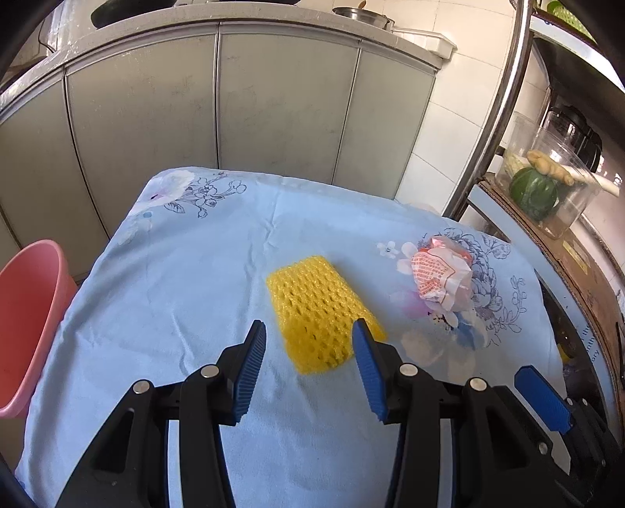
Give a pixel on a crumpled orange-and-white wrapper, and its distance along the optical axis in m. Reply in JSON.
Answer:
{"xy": [441, 277], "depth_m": 0.164}

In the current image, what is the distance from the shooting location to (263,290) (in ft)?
0.591

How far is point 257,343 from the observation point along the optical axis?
0.335 ft

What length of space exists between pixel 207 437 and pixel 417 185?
1.101 meters

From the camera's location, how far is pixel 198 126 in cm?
49.5

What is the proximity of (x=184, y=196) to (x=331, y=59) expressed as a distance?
23.74 inches

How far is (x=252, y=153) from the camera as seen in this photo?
63.3cm

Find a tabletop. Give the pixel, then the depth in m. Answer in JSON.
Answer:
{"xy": [164, 312], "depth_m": 0.152}

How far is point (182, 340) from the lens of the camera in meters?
0.142

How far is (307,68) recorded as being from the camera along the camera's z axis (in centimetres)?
49.3

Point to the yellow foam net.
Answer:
(320, 312)

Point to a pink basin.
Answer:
(27,324)

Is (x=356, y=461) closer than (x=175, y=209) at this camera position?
Yes

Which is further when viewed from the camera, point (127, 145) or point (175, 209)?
point (127, 145)

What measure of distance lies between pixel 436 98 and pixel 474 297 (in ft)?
2.941

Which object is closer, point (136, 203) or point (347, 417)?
point (347, 417)

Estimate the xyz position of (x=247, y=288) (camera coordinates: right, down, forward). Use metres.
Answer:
(-0.049, 0.018, 0.179)

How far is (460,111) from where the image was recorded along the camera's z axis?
2.030 ft

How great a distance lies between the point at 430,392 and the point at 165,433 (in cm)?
9.2

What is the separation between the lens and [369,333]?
106 mm

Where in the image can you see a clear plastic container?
[547,183]

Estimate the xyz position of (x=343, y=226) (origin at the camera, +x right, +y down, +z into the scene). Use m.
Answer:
(0.033, -0.038, 0.237)
